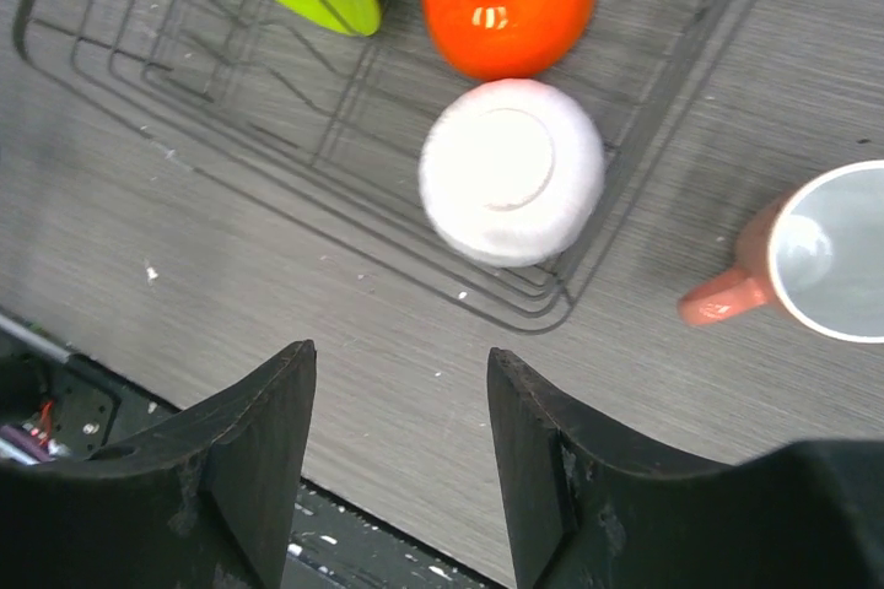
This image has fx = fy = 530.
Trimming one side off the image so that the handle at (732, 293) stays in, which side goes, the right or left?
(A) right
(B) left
B

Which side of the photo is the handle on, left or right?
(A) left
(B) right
B

